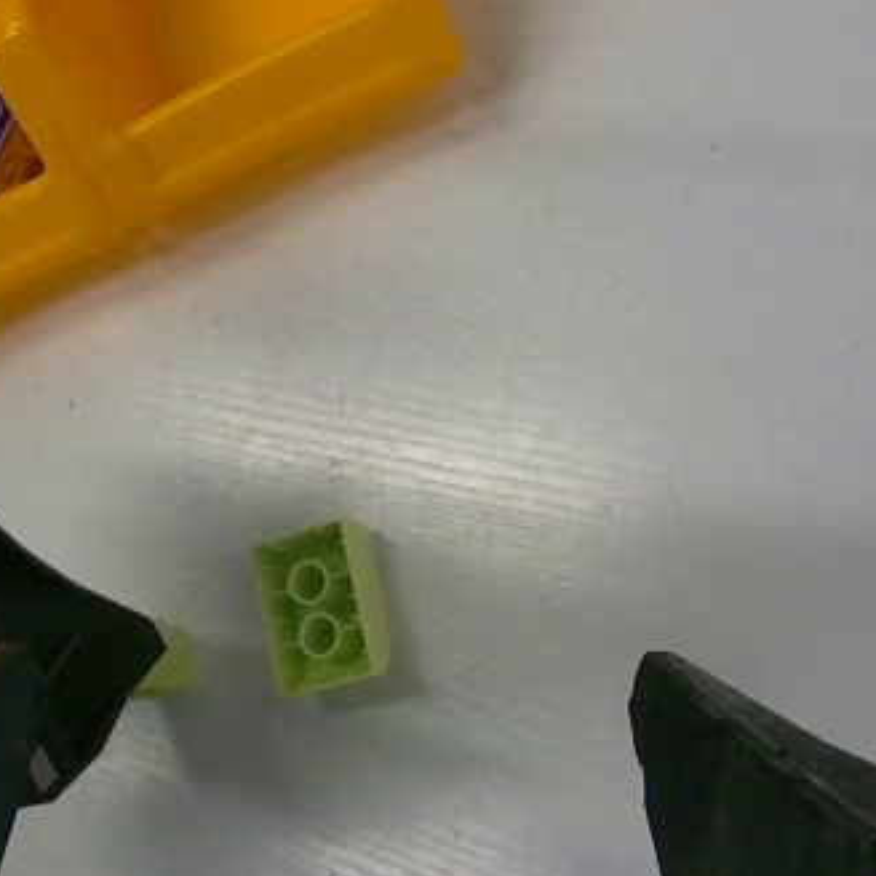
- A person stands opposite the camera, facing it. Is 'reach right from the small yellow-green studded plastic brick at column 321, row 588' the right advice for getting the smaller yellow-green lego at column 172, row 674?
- Yes.
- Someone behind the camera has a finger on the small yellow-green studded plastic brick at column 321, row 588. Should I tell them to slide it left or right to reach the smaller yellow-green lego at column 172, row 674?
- Left.
